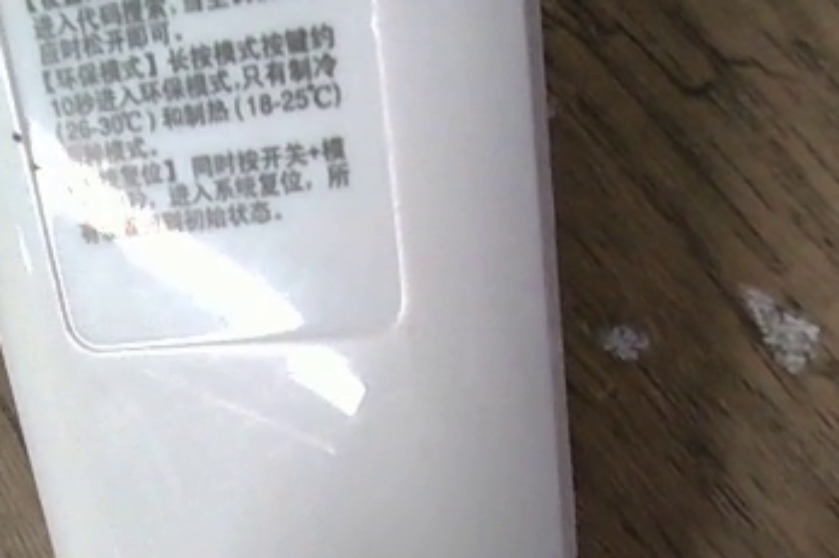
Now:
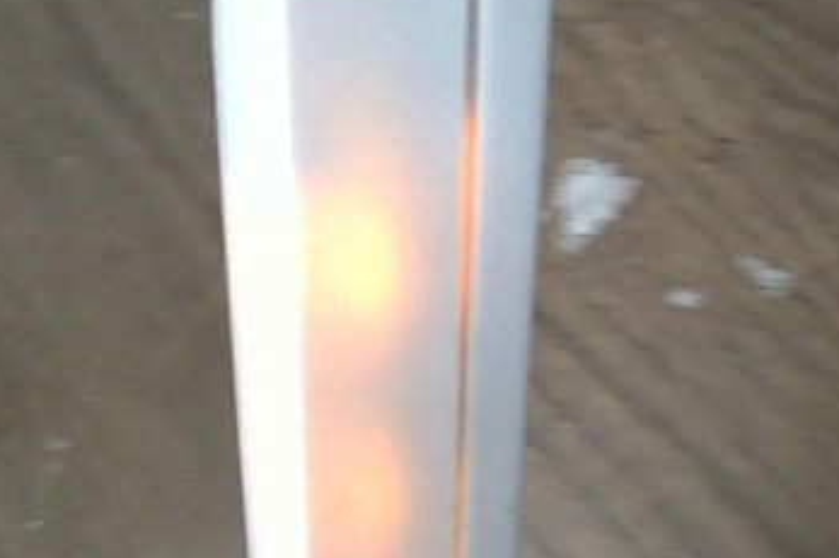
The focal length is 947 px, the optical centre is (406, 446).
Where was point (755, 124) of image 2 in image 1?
[797, 39]
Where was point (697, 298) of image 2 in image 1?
[649, 346]
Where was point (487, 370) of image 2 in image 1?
moved
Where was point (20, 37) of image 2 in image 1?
out of view
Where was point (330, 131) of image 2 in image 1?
moved
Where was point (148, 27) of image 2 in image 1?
out of view
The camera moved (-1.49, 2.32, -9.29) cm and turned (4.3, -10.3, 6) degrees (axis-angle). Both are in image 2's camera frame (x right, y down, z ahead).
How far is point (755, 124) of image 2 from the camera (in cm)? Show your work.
Same point in image 1: (797, 39)
Lens distortion: small
Corrected for the turn = (797, 39) rotated by (-4.3, 10.3, -6) degrees = (952, 38)
Disparity in x = 952 - 755 = 197 px
Pixels from centre = 952 - 406 = 546 px
Depth = (focal length * move right - pixels from centre * move ahead) / disparity = (947 * (-1.49) - 546 * (-9.29)) / 197 = (-1411.03 - (-5072.34)) / 197 = 3661.31 / 197 = 18.6 cm
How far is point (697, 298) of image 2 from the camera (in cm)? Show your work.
Same point in image 1: (649, 346)
Lens distortion: small
Corrected for the turn = (649, 346) rotated by (-4.3, 10.3, -6) degrees = (830, 378)
Disparity in x = 830 - 697 = 133 px
Pixels from centre = 830 - 406 = 424 px
Depth = (focal length * move right - pixels from centre * move ahead) / disparity = (947 * (-1.49) - 424 * (-9.29)) / 133 = (-1411.03 - (-3938.96)) / 133 = 2527.93 / 133 = 19.0 cm
